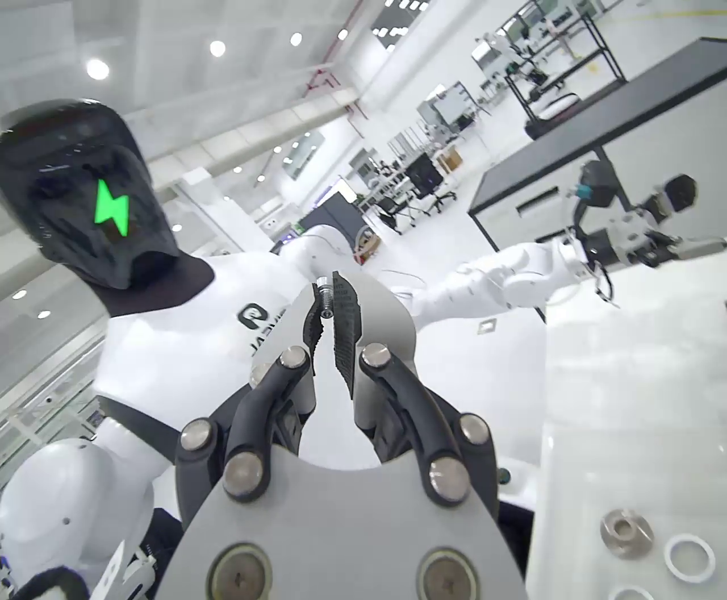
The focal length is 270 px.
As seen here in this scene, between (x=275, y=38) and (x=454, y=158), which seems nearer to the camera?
(x=454, y=158)

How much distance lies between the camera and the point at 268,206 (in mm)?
5984

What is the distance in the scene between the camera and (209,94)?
405.8 cm

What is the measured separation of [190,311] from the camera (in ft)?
1.039

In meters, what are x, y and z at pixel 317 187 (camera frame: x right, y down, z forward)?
(-0.725, -2.288, 6.034)

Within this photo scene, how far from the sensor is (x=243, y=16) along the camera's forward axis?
338.5 centimetres

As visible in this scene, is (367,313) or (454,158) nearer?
(367,313)

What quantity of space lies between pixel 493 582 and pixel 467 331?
187.9 cm

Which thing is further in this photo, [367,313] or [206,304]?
[206,304]

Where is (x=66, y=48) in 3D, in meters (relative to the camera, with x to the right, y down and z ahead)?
(-2.749, -2.387, 2.340)

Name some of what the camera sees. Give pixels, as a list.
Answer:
- small screw [323,298]

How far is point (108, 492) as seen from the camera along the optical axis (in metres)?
0.267

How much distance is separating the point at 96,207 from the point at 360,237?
386.2 centimetres

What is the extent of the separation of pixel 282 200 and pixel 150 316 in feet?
20.733

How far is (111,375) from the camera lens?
29.3cm

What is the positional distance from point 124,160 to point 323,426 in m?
0.404

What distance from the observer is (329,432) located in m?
0.345

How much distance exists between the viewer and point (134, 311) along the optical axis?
1.107 ft
